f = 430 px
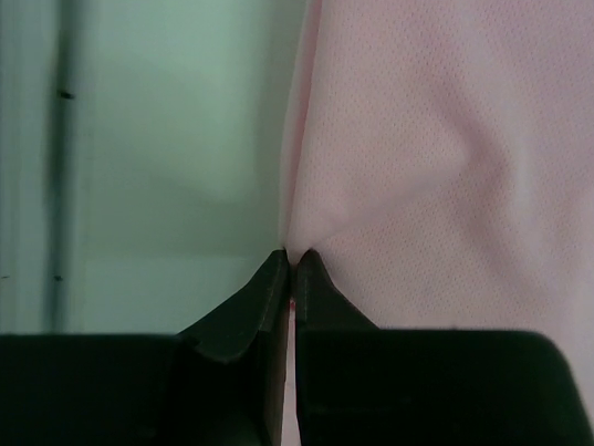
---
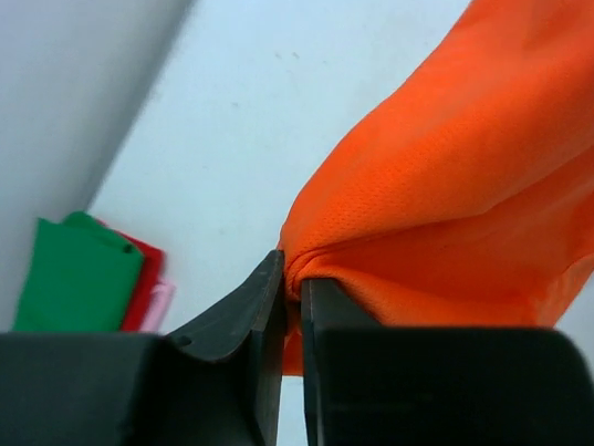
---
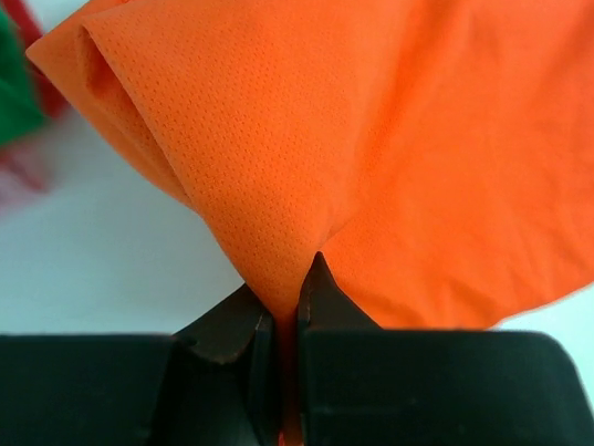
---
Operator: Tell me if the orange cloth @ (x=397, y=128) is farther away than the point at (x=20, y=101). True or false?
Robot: true
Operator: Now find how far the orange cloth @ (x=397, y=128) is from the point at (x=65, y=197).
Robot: ~6.2in
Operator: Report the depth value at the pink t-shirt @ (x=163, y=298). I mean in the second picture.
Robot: ~23.5in
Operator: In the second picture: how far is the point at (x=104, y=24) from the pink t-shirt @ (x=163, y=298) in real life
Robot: ~15.8in
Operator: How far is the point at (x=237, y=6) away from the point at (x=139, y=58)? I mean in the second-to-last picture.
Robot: ~7.1in
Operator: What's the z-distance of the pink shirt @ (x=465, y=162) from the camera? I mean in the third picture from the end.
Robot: ~6.0in
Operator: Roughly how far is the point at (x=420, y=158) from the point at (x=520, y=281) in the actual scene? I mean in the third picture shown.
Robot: ~3.9in
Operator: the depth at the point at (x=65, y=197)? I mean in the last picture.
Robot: ~8.2in
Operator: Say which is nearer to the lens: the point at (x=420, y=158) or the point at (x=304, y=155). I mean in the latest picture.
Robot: the point at (x=304, y=155)
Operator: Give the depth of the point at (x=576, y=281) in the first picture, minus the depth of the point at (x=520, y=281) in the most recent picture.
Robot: -2.6in
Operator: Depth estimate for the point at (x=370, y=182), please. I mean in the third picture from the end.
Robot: ~5.9in
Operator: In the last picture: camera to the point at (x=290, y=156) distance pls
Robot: ~4.0in
